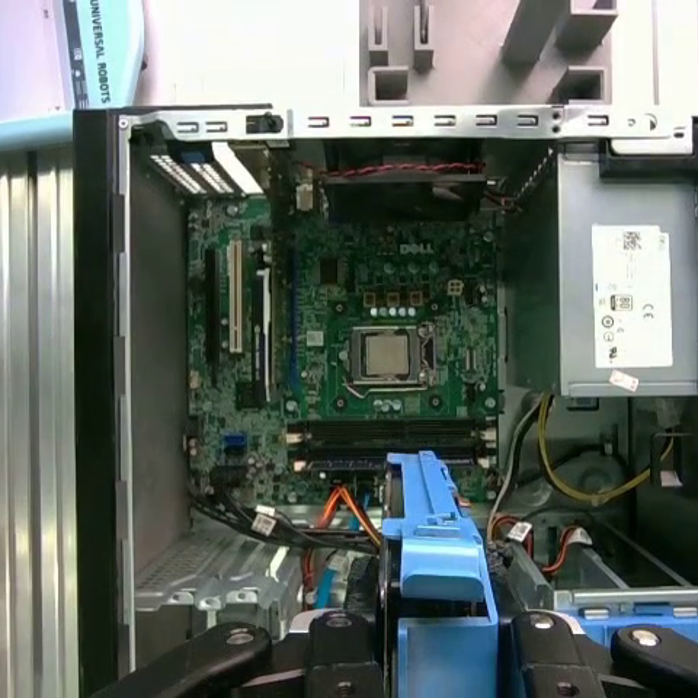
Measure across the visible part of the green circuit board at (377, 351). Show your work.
Actual size ≈ 24.2 cm
Endpoints: (189, 351), (498, 351)
Apparent size = 498 − 189 = 309 px
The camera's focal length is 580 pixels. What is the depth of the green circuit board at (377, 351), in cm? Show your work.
Distance = focal length × actual size / apparent size = 580 × 24.2 / 309 = 45.4 cm
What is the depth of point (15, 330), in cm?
46.8
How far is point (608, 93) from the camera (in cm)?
45.7
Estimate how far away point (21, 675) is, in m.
0.468
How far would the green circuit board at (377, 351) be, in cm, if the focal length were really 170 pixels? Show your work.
Distance = focal length × actual size / apparent size = 170 × 24.2 / 309 = 13.3 cm
